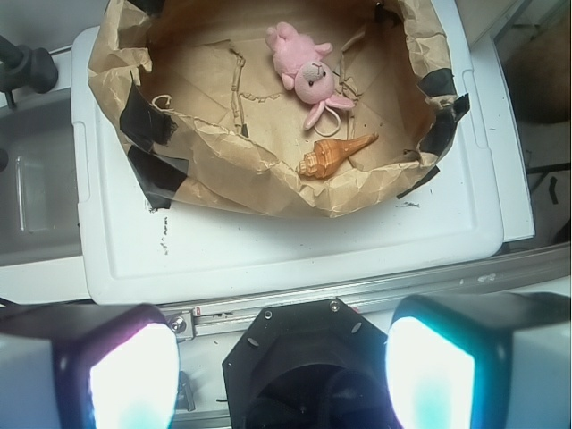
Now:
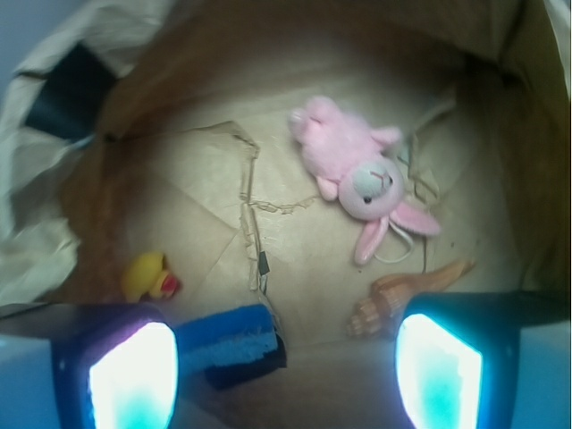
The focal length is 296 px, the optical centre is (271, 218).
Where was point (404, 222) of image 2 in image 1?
[333, 103]
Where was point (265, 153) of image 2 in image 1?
[249, 63]
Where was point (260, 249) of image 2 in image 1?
[243, 122]
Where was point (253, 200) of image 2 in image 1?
[240, 92]
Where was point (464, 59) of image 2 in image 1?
[374, 13]
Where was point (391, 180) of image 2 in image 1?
[324, 73]
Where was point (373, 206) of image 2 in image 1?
[314, 89]
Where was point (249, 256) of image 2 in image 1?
[236, 124]
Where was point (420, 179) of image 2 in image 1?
[346, 84]
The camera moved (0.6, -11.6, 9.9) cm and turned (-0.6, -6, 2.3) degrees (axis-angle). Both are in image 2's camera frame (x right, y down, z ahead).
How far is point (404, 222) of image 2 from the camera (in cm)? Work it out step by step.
In image 1: (333, 103)
Lens distortion: small
Without the rotation = (333, 103) rotated by (0.6, 6, -2.3) degrees = (362, 93)
Shift in y = 93 - 222 = -129 px
Pixels from centre = 93 - 218 = -125 px
Depth = (focal length · move down - pixels from centre · move ahead) / shift = (296 · (-11.6) - (-125) · 9.9) / (-129) = (-3433.6 - (-1237.5)) / (-129) = -2196.1 / (-129) = 17.0 cm
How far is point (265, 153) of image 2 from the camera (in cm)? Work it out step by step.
In image 1: (249, 63)
Lens distortion: small
Without the rotation = (249, 63) rotated by (0.6, 6, -2.3) degrees = (274, 60)
Shift in y = 60 - 153 = -93 px
Pixels from centre = 60 - 218 = -158 px
Depth = (focal length · move down - pixels from centre · move ahead) / shift = (296 · (-11.6) - (-158) · 9.9) / (-93) = (-3433.6 - (-1564.2)) / (-93) = -1869.4 / (-93) = 20.1 cm
